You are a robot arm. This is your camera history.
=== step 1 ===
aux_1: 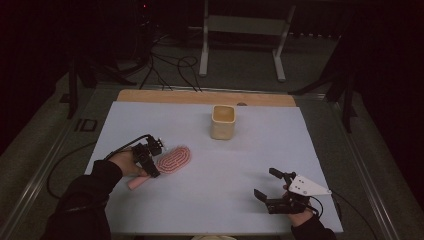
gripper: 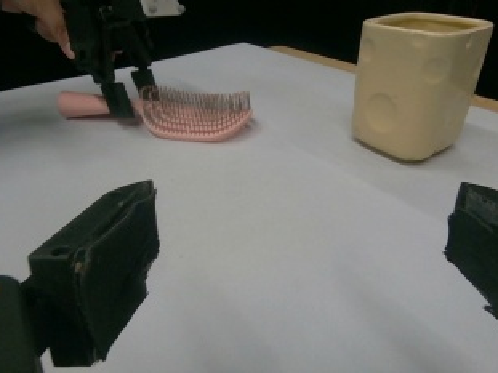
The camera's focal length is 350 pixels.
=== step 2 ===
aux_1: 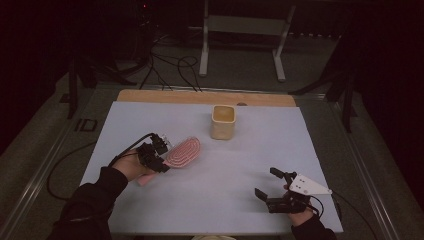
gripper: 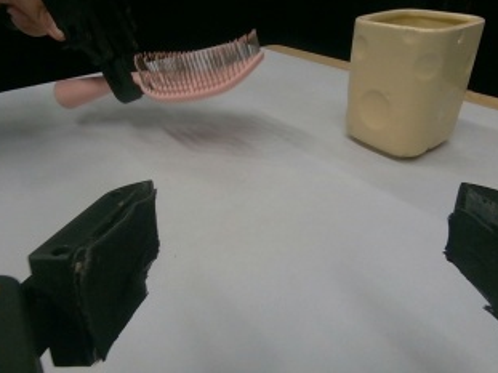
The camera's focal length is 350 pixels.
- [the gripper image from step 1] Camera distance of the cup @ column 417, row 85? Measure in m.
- About 0.265 m
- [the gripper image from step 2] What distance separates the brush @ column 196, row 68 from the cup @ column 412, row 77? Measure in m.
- About 0.182 m
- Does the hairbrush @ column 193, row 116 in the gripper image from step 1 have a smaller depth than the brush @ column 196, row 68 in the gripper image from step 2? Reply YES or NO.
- NO
